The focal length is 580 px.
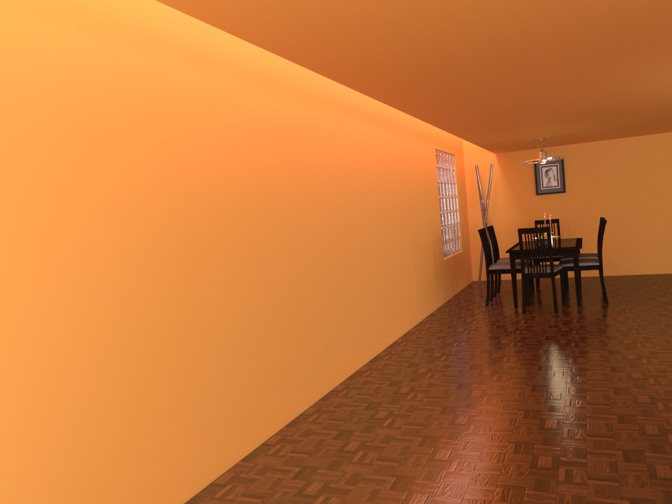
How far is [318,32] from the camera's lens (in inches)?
81.2

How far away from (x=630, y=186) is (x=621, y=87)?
4003 millimetres

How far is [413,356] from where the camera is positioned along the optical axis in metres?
4.22

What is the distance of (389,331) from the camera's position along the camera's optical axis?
467cm

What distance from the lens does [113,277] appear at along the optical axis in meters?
2.00

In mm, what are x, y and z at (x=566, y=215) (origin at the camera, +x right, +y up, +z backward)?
(2997, 473, -7562)

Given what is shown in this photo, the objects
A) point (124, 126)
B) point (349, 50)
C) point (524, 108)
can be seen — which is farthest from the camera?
point (524, 108)

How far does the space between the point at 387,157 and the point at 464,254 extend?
3184 millimetres

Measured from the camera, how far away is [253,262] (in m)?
2.84

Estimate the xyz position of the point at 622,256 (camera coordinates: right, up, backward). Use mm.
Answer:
(3616, -54, -7346)

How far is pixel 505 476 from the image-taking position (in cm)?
225

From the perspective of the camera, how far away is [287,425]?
3.03m

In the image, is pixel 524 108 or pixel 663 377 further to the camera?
pixel 524 108

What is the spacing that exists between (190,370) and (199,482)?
46 cm

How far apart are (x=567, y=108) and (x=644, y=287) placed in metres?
2.89

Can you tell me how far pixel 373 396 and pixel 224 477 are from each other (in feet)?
3.80

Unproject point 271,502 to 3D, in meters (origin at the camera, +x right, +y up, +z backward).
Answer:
(-0.25, -0.95, -2.22)

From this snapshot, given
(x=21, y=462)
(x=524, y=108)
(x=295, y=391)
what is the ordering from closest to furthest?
(x=21, y=462) < (x=295, y=391) < (x=524, y=108)

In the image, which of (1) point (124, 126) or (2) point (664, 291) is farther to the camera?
(2) point (664, 291)

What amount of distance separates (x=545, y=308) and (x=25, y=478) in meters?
4.90

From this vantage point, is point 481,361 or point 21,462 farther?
point 481,361

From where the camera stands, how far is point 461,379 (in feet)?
11.7

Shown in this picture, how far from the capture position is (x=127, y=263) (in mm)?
2066
